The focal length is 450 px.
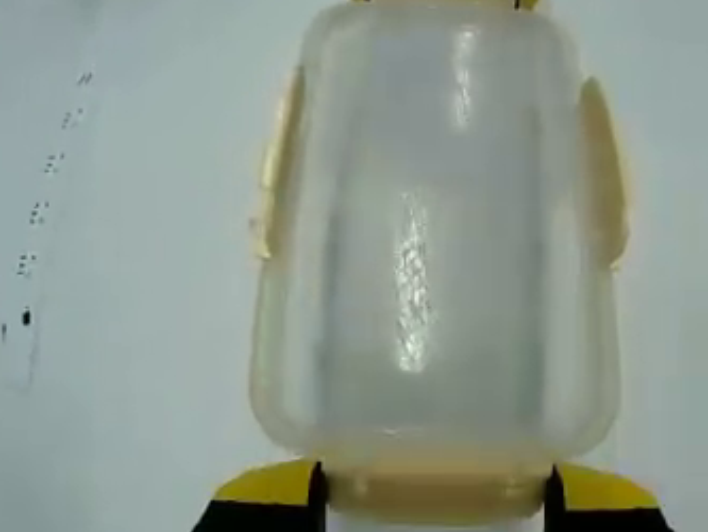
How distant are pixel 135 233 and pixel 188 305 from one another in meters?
0.07

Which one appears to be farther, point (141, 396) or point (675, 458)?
point (141, 396)

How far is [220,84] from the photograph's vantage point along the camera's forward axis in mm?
296

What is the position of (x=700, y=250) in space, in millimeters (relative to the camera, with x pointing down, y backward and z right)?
(-8, -199, 193)

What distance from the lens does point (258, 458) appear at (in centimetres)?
22.0

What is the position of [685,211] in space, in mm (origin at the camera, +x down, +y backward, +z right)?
(-31, -206, 189)

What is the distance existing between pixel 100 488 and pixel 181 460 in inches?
3.03

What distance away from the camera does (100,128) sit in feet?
1.03

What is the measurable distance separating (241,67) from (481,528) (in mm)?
325

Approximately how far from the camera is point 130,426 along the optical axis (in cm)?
24.0

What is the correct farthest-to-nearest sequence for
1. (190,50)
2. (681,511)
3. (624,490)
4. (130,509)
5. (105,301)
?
(190,50) → (105,301) → (130,509) → (681,511) → (624,490)

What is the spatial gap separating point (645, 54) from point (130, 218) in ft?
1.22

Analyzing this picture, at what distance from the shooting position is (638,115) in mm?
227

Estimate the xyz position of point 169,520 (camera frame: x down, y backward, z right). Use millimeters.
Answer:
(147, -220, -117)

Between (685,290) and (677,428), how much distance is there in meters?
0.08

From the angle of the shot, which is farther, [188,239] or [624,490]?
[188,239]

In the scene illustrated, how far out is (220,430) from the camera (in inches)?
8.98

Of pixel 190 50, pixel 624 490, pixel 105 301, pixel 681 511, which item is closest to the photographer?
pixel 624 490

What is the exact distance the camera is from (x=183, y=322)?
25.0 centimetres

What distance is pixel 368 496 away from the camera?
0.11 meters

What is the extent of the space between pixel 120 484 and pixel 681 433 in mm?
327

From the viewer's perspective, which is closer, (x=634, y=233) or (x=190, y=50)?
(x=634, y=233)

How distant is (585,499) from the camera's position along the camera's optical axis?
0.08 m
